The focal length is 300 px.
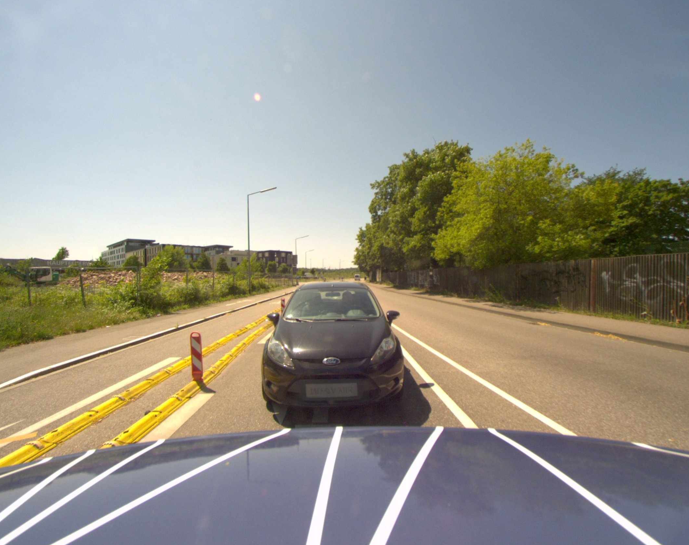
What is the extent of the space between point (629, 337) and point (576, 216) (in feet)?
32.9

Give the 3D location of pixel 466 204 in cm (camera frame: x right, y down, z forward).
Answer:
(626, -348, 1551)

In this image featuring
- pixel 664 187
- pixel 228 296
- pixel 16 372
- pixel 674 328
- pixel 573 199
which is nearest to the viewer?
pixel 16 372

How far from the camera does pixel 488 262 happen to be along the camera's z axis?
56.3 ft

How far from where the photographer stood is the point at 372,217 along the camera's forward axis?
3751cm

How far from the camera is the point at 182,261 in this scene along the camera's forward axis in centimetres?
6617

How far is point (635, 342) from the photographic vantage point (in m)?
7.26

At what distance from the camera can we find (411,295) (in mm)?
23599

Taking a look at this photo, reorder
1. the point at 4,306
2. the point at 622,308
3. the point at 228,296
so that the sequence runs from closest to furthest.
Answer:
the point at 622,308 → the point at 4,306 → the point at 228,296

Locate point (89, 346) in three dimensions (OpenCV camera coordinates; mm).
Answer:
(-6344, 1831, 7234)

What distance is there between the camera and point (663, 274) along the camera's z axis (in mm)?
8818

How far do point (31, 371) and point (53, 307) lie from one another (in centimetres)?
1054

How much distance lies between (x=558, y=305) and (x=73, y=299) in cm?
2131

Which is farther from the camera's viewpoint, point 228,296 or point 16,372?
point 228,296

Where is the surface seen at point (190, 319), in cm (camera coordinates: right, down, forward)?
(-612, 187, 1161)

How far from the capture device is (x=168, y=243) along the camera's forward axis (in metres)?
65.9

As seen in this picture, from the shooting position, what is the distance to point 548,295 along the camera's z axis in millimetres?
13127

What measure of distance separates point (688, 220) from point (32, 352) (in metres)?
71.9

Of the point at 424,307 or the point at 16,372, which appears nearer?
the point at 16,372

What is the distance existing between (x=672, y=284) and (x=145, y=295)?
17752mm

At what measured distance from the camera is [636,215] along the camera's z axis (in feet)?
151

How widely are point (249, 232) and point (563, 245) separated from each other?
2074cm

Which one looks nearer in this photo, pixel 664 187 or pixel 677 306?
pixel 677 306
